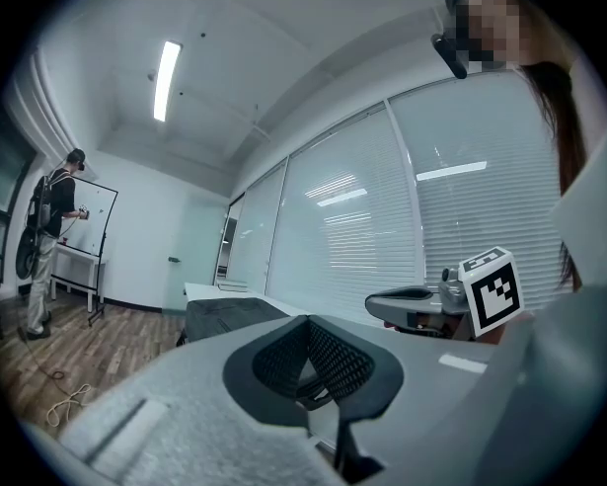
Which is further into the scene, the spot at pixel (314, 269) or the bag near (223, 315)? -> I think the spot at pixel (314, 269).
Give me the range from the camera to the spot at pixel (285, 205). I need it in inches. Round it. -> The depth is 53 in.
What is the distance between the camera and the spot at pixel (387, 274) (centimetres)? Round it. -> The depth is 62 cm.
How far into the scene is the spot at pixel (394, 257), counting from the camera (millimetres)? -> That's 611 mm.
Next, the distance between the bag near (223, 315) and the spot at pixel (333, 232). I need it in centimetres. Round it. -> Looks like 71 cm.
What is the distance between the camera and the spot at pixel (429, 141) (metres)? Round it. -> I'd say 0.55 m.
